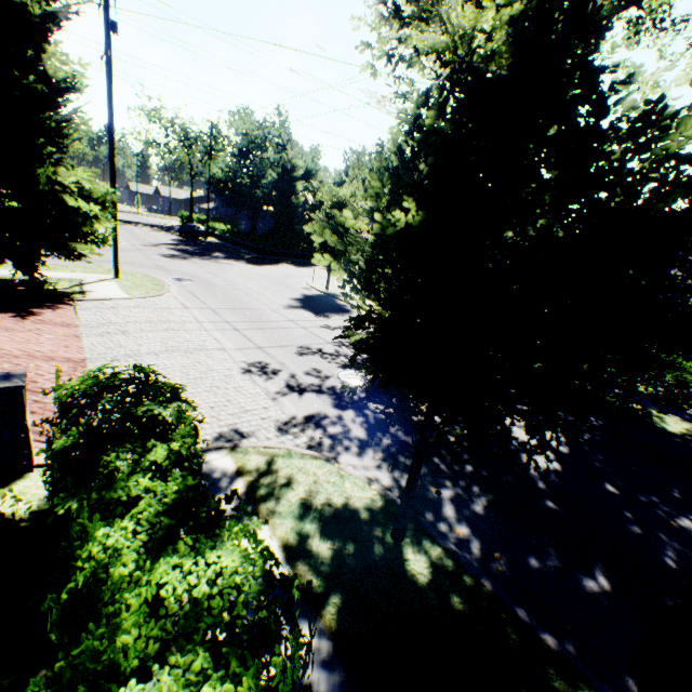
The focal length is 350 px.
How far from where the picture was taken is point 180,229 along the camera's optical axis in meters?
41.8

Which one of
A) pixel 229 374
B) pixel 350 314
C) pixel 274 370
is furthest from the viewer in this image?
pixel 350 314

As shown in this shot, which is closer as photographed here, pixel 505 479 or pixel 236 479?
pixel 236 479

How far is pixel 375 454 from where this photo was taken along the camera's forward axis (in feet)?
21.6

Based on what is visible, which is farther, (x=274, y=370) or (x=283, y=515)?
(x=274, y=370)

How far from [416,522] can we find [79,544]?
4.11m

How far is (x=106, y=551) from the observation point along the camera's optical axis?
2471mm

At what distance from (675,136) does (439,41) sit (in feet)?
7.14

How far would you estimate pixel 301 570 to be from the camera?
4047mm

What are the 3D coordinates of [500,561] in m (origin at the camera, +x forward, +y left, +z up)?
(4.78, -2.13, -2.98)

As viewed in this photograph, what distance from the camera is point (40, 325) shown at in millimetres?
9320

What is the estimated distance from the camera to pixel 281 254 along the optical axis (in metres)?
36.9

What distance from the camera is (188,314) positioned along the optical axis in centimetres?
1284

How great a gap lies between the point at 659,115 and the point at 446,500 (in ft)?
18.1

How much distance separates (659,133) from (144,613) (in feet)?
12.2

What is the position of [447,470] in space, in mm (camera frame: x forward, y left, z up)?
(6516, -1904, -2352)

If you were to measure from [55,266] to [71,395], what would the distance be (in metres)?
16.7

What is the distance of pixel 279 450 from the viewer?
608 cm

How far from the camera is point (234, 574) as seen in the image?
2170 millimetres

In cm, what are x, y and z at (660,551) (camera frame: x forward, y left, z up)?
(545, -495, -324)

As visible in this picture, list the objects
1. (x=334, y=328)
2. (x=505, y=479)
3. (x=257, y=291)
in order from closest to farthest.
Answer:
(x=505, y=479), (x=334, y=328), (x=257, y=291)

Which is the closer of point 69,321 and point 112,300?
point 69,321

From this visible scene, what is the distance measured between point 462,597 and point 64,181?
15.9m
